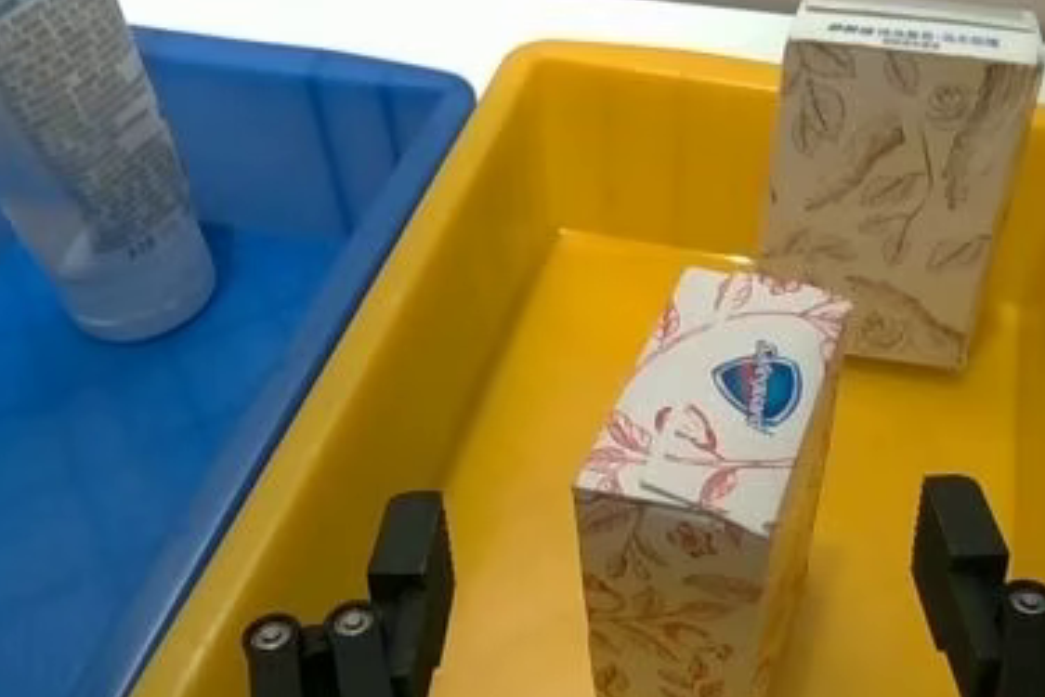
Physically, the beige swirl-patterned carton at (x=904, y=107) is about 10 centimeters in length.
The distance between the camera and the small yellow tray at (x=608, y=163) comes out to 35 centimeters.
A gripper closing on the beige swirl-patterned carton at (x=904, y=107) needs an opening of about 6 centimeters.
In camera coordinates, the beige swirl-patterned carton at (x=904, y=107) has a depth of 28 centimeters.
